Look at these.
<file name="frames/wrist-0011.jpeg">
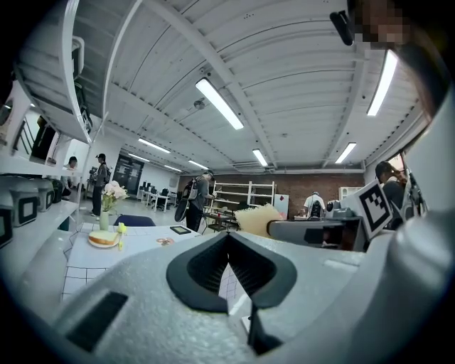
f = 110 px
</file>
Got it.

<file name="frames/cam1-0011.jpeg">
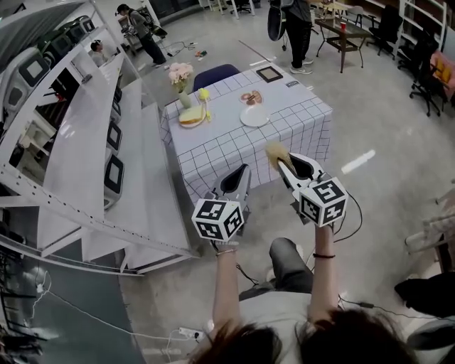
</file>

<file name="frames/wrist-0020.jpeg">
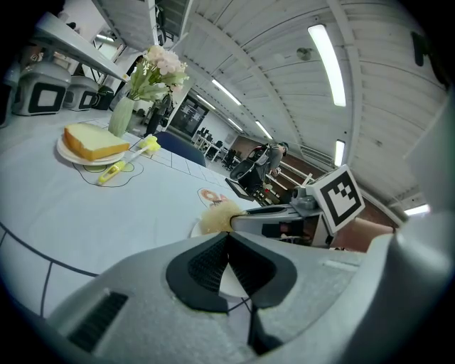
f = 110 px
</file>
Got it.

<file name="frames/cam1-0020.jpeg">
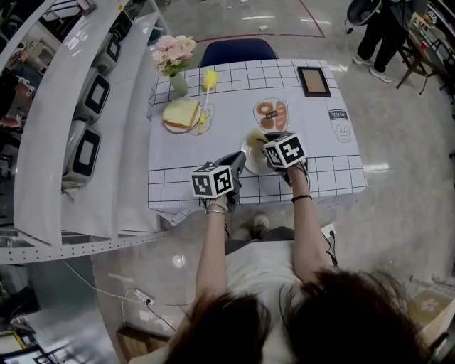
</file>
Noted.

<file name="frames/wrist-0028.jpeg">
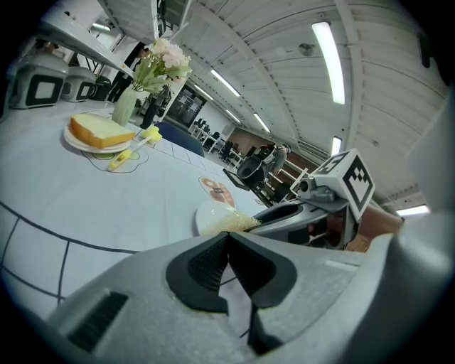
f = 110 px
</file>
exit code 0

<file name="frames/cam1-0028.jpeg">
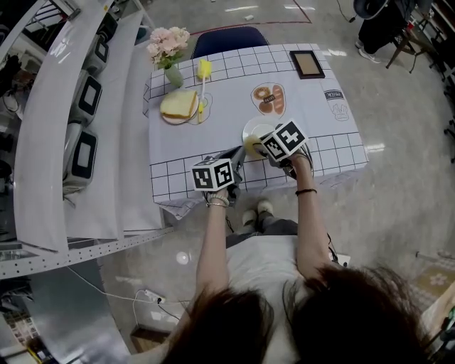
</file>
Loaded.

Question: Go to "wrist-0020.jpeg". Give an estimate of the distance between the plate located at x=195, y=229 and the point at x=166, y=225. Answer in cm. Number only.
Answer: 4

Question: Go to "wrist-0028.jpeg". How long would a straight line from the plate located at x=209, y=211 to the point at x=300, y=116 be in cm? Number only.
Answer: 372

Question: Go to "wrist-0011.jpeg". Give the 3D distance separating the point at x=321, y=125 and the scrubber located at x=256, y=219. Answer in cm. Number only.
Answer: 303

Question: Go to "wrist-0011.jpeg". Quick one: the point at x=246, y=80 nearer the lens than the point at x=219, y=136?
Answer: yes

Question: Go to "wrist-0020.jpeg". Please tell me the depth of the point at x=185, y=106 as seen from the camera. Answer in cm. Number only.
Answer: 409

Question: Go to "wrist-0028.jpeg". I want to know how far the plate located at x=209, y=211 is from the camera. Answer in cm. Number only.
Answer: 21

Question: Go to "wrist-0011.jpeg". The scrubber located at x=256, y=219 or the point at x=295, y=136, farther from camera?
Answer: point at x=295, y=136

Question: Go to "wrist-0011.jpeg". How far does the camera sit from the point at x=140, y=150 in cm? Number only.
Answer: 425

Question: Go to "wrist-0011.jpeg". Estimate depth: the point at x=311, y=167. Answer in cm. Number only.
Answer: 388

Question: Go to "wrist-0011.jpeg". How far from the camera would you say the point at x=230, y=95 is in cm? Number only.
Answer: 171

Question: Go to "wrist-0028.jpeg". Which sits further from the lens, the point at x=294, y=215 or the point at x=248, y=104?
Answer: point at x=248, y=104

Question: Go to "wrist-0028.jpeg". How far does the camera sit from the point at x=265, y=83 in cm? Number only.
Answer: 202

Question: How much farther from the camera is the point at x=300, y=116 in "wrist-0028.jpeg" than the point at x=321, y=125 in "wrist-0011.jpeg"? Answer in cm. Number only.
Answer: 67

